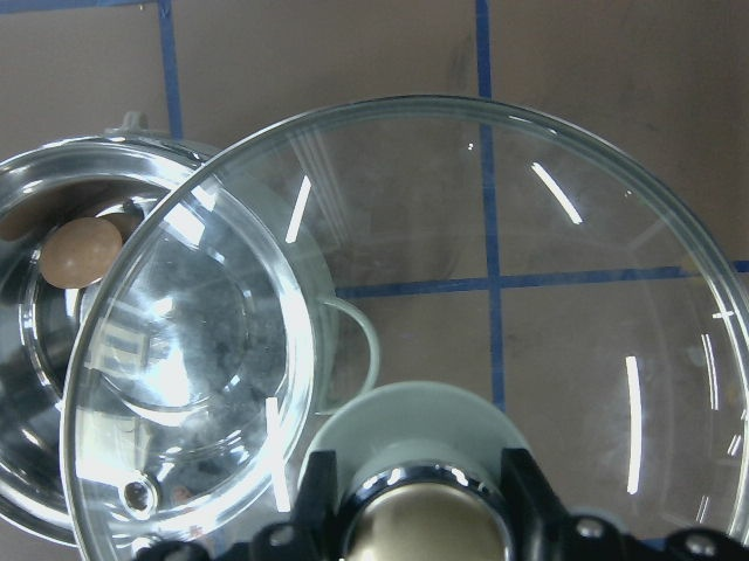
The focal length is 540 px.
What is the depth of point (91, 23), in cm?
41.1
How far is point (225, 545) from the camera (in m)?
0.251
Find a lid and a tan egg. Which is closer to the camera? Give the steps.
Lid: at (523, 269), depth ≈ 43.5 cm
Tan egg: at (82, 250), depth ≈ 36.1 cm
Depths: 36.1 < 43.5
Closer: tan egg
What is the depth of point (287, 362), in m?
0.295
